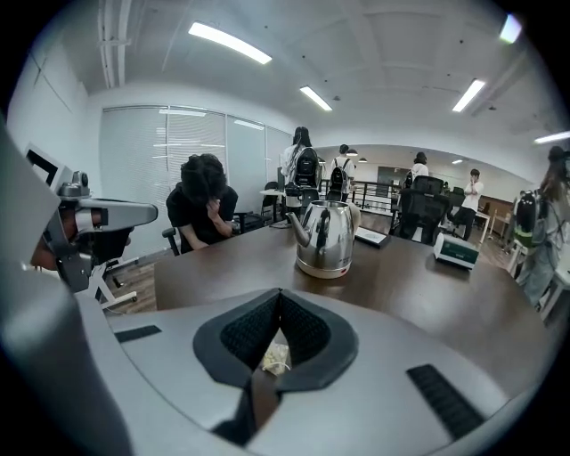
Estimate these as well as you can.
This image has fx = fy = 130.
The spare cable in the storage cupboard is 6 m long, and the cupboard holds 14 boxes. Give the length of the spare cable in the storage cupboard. 6 m
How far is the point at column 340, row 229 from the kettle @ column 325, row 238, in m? Just about 0.04m.
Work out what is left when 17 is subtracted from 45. 28
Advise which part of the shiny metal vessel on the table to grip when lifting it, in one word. handle
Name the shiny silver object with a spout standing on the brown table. a kettle
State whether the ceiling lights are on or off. on
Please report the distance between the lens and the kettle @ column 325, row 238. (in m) It's roughly 0.30m from the lens.
